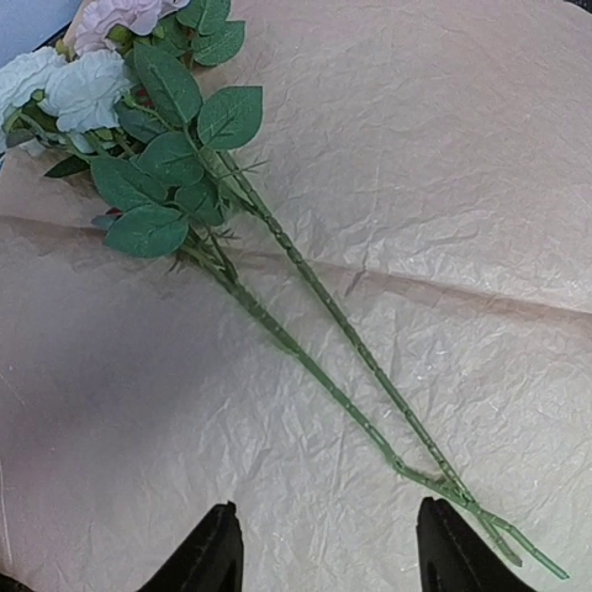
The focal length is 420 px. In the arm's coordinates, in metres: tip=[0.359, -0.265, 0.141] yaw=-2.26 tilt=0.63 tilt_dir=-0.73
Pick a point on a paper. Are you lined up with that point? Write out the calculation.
Paper: at (475, 172)
Spot straight below the gripper: (323, 449)
Gap right in the image ≈ 0.096 m
Gap up in the image ≈ 0.158 m
Image right, in the arm's axes = (cos(yaw), sin(yaw)) = (cos(-2.26), sin(-2.26)) = (-0.636, -0.772)
Image up, in the arm's axes = (-sin(yaw), cos(yaw)) = (0.772, -0.636)
Move = gap right · image right + gap up · image up = 0.096 · (-0.636, -0.772) + 0.158 · (0.772, -0.636) = (0.061, -0.175) m
Goal = tip + move = (0.359, -0.265) + (0.061, -0.175) = (0.420, -0.440) m
Length of the move = √(0.061² + (-0.175)²) = 0.185 m
Lined up (within 0.02 m)? 0.185 ≥ 0.02, so no
